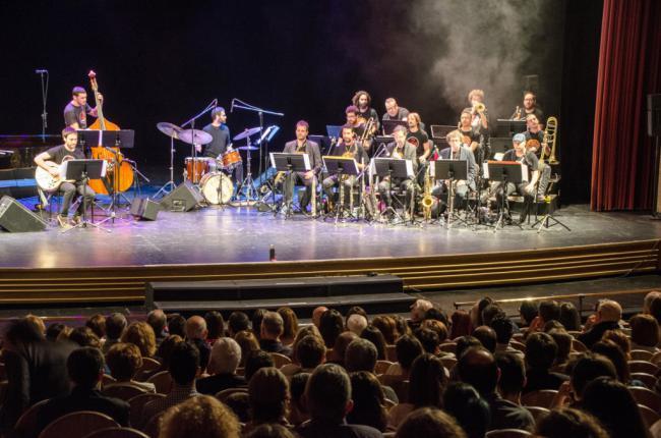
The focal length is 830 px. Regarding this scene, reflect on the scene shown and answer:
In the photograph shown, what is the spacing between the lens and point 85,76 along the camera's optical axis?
17.0 metres

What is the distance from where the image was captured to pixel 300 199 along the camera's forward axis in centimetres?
1355

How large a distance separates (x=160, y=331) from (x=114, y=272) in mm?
2831

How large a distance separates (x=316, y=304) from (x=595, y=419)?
6.27 meters

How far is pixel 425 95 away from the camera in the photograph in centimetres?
1656

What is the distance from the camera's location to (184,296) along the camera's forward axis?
28.3 feet

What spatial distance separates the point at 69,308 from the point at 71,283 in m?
0.28

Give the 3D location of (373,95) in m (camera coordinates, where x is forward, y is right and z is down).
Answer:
(16.89, 0.88, -2.53)

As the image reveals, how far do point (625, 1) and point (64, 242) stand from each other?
9909mm

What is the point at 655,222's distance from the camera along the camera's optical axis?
514 inches

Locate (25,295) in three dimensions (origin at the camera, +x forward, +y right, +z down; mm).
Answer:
(8641, -3187, 803)

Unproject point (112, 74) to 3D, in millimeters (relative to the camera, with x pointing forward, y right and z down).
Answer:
(17328, -4578, -3020)

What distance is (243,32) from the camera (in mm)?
17406

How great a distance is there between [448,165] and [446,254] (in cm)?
216

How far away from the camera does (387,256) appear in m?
9.71

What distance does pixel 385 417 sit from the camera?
3621mm

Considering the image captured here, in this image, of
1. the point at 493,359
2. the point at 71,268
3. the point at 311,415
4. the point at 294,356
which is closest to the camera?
the point at 311,415

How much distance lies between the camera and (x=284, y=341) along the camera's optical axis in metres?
5.87

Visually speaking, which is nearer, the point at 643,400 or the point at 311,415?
the point at 311,415

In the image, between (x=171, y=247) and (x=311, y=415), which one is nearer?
(x=311, y=415)

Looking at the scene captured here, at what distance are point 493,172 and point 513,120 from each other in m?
1.88

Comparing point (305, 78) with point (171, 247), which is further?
point (305, 78)

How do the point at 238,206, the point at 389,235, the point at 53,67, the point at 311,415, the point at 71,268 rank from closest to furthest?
the point at 311,415 < the point at 71,268 < the point at 389,235 < the point at 238,206 < the point at 53,67
